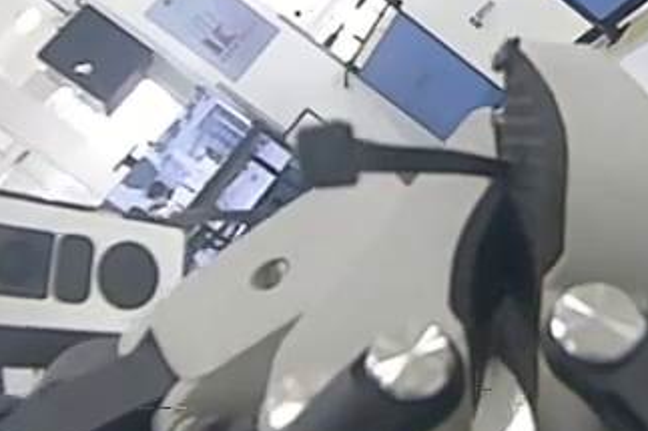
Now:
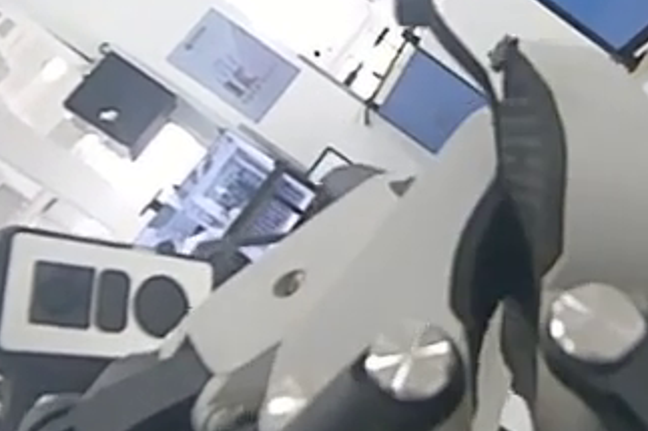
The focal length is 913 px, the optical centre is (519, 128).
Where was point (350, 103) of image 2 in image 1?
[329, 64]
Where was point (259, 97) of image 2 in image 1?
[238, 55]
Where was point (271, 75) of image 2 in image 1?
[251, 33]
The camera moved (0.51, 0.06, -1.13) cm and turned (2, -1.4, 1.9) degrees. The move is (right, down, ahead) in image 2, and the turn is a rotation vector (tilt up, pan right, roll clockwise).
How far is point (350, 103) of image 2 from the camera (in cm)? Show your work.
Same point in image 1: (329, 64)
Lens distortion: small
With the camera's turn undone = (329, 64) rotated by (-2, 1.4, -1.9) degrees = (351, 102)
Parallax in x = 351 - 350 = 1 px, too small to triangulate
Depth by eye ≈ 521.5 cm
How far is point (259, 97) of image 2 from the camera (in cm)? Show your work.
Same point in image 1: (238, 55)
Lens distortion: small
With the camera's turn undone = (238, 55) rotated by (-2, 1.4, -1.9) degrees = (261, 96)
Parallax in x = 261 - 259 = 2 px, too small to triangulate
Depth by eye ≈ 514.5 cm
